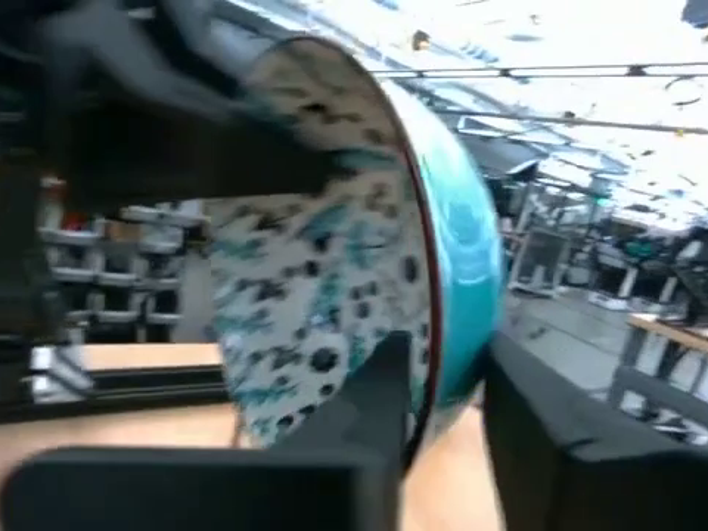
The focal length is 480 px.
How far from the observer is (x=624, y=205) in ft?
14.044

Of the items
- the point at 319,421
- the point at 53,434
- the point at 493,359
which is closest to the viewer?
the point at 319,421

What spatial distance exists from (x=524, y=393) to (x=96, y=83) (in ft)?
0.463

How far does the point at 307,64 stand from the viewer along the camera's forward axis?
134 mm

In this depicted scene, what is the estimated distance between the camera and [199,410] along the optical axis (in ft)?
1.736

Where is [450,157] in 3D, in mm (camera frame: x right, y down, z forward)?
(21, -23, 101)

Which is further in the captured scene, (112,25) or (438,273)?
(112,25)

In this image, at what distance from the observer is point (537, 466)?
0.065 m

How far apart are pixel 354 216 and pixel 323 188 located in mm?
15

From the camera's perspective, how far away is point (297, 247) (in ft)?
0.598

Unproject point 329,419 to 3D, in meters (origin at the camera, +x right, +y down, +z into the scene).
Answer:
(-0.003, 0.021, 0.064)

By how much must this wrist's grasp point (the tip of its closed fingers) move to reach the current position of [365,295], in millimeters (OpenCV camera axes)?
(-15, -8, 59)

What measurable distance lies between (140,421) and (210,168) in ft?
1.361

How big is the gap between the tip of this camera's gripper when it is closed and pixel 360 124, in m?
0.075

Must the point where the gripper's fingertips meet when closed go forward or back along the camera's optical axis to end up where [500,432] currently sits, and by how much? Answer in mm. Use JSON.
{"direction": "back", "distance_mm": 27}

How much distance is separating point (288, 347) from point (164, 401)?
1.319ft

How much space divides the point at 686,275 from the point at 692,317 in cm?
24.9

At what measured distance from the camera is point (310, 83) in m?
0.140

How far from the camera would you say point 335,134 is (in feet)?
0.509

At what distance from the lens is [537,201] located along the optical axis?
453.0 centimetres

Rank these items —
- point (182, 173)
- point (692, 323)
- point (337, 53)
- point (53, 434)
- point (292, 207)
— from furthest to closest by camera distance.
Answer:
point (692, 323) → point (53, 434) → point (292, 207) → point (182, 173) → point (337, 53)

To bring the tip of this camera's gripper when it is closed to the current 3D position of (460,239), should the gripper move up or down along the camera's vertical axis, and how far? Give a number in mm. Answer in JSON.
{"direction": "up", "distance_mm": 24}

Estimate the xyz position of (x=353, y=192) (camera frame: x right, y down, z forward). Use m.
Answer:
(0.000, -0.026, 0.166)

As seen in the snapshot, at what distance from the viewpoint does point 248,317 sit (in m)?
0.181

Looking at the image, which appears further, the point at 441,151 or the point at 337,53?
the point at 337,53

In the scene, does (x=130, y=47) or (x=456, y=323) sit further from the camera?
(x=130, y=47)

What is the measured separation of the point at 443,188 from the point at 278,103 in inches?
3.07
